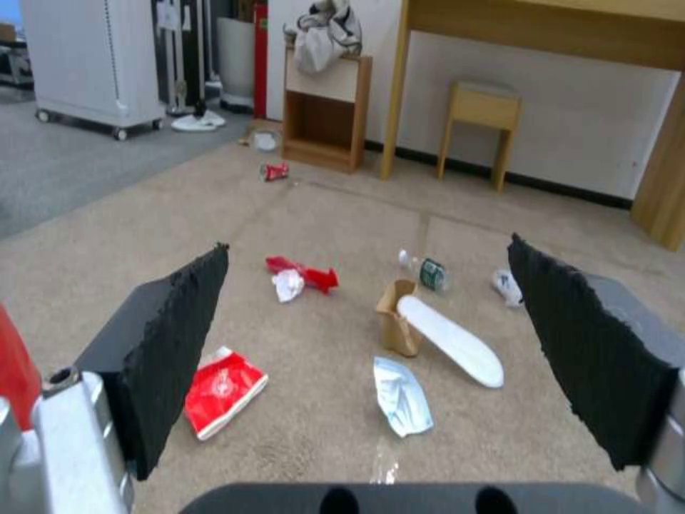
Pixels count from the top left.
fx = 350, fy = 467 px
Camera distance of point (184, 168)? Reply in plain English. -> I'd estimate 1.58 meters.
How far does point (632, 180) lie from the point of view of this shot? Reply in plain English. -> Close to 1.93 meters.
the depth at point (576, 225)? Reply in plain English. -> About 1.64 meters from the camera.
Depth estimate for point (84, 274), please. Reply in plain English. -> The depth is 0.90 meters.
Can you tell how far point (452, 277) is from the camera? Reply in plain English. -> That's 1.13 meters.
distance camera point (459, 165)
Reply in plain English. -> Around 2.11 meters.
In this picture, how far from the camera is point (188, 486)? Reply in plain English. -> Roughly 0.54 meters from the viewpoint.
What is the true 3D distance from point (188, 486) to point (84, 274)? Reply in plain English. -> About 0.62 meters.
